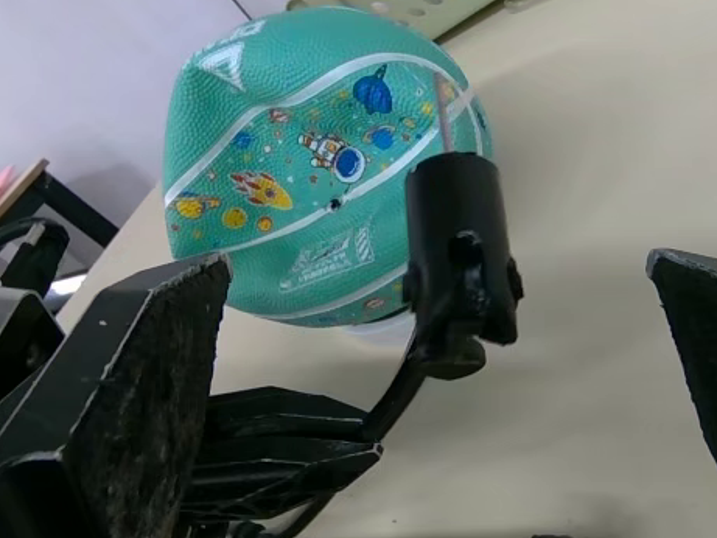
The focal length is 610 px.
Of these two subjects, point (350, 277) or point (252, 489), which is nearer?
point (252, 489)

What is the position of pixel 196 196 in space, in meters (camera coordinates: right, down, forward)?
(-0.082, -0.037, 0.313)

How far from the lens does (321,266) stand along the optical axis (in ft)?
0.904

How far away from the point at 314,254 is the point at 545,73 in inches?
8.60

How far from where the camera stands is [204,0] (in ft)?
3.276

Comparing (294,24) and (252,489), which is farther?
(294,24)

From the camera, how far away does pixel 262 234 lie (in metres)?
0.317

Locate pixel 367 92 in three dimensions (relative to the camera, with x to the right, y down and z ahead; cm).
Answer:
(0.4, -7.4, 25.3)

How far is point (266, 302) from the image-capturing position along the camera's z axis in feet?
0.970

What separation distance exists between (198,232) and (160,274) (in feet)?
0.782

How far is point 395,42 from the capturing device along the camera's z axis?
0.846 ft

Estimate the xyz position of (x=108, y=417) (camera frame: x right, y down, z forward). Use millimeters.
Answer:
(-25, 15, 63)

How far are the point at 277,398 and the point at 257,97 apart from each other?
154 mm

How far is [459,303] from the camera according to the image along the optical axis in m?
0.109

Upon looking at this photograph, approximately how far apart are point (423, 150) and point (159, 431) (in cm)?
20.2

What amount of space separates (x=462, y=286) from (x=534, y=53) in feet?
1.190

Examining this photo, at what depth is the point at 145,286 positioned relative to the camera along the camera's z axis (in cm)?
7.8

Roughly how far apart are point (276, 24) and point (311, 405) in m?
0.174

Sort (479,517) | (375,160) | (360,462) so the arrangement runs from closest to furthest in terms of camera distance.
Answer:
(360,462)
(479,517)
(375,160)

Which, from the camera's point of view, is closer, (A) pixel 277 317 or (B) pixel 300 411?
(B) pixel 300 411

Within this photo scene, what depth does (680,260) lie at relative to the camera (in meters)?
0.092

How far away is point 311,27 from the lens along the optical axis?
0.261 meters

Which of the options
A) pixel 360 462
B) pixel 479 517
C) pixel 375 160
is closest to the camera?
pixel 360 462
